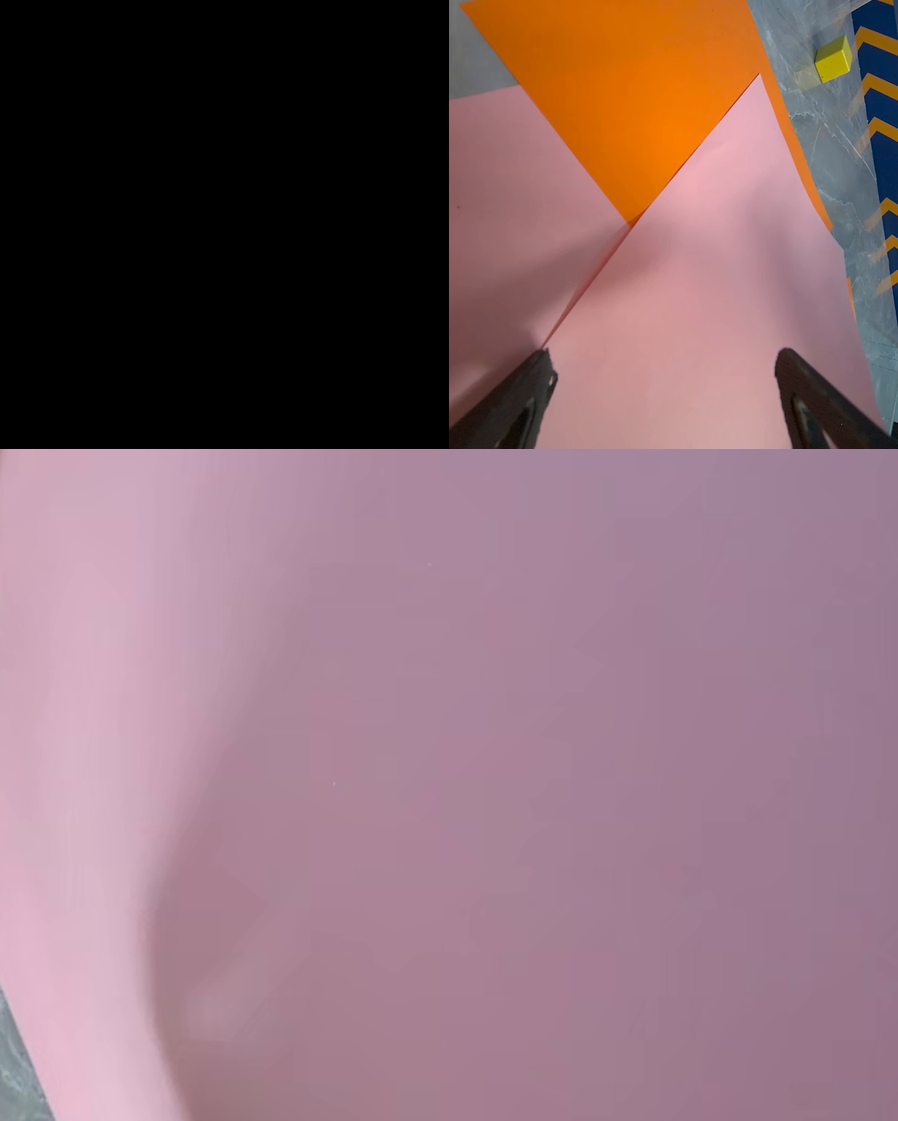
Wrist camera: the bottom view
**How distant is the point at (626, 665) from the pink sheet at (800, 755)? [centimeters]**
2.1

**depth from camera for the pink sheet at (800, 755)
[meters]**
0.109

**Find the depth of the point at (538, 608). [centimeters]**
12.3

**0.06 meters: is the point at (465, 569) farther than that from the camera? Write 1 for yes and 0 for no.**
1

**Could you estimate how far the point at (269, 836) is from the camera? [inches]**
6.3

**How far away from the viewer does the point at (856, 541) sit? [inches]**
4.0

